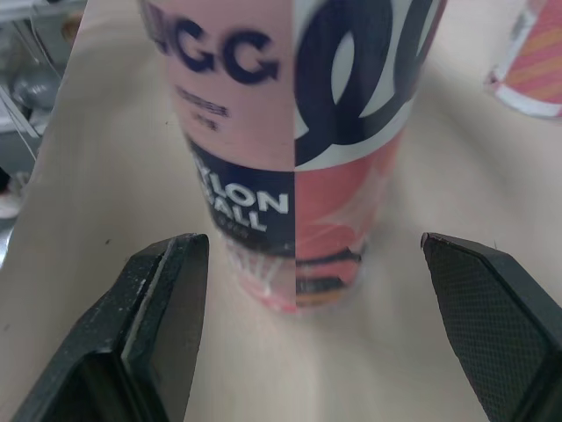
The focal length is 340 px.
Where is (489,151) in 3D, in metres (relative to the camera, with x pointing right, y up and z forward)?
(0.119, 0.034, 0.201)

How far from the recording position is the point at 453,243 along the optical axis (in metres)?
0.09

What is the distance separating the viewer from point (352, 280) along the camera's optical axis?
151 millimetres

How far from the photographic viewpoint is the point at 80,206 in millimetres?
186

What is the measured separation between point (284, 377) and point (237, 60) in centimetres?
11.4

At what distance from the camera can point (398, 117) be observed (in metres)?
0.08

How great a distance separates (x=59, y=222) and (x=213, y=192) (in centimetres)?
12.8

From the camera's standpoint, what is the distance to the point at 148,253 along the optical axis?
0.07 m

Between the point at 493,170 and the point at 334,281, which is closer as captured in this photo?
the point at 334,281

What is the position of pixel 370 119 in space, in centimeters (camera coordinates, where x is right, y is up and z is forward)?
(1.9, 2.0, 7.6)

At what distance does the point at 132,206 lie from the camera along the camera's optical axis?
0.602 feet

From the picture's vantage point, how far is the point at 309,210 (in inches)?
3.64

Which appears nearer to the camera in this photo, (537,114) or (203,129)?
(203,129)

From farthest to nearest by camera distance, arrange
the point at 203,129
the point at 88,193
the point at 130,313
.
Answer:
the point at 88,193
the point at 203,129
the point at 130,313

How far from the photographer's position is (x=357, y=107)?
7.3cm

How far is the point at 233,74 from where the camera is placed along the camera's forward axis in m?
0.07

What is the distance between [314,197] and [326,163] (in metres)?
0.01

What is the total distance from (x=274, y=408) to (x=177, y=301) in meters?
0.08

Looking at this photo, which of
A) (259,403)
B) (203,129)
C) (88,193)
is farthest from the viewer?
(88,193)

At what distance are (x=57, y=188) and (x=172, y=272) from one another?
0.17 metres

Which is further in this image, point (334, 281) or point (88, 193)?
point (88, 193)

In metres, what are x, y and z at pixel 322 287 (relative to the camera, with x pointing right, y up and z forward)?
(0.015, -0.030, 0.132)

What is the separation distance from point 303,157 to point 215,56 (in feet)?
0.09
